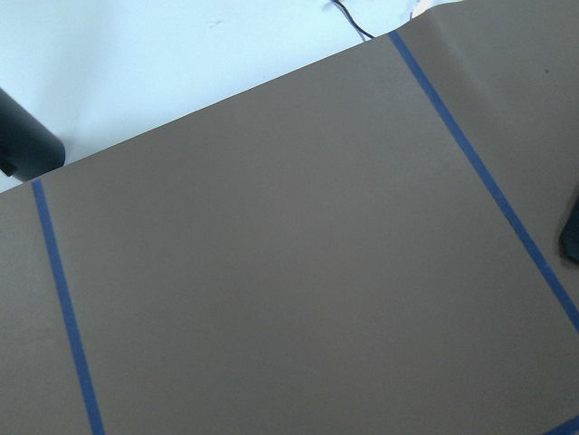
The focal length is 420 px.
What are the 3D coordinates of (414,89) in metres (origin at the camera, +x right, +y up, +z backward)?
(0.129, 0.135, -0.434)

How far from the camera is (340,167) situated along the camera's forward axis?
412 millimetres

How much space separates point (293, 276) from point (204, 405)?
13.0 centimetres

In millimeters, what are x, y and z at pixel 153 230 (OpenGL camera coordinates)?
(-130, -10, -400)

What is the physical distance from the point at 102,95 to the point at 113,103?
0.022 metres

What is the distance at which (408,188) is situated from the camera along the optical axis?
40.1 centimetres

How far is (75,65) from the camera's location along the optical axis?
59.3cm

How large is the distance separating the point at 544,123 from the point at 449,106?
93mm

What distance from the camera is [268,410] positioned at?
0.345m

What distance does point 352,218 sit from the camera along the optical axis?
1.295 ft

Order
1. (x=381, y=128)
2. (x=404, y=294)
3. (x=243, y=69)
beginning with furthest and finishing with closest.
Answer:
(x=243, y=69)
(x=381, y=128)
(x=404, y=294)

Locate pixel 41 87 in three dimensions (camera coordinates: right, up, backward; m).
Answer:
(-0.348, 0.185, -0.586)

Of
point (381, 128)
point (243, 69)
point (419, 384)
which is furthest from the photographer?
point (243, 69)

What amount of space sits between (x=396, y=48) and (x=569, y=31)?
186 millimetres

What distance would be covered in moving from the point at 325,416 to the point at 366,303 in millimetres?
99

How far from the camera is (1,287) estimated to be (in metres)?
0.388

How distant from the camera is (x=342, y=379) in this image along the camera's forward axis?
350mm

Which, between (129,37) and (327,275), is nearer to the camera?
(327,275)

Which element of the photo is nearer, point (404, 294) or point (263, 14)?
point (404, 294)

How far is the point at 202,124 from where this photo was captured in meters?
0.434

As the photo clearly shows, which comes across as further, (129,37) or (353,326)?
(129,37)

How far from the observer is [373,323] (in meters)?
0.362

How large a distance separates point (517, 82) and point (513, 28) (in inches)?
2.73
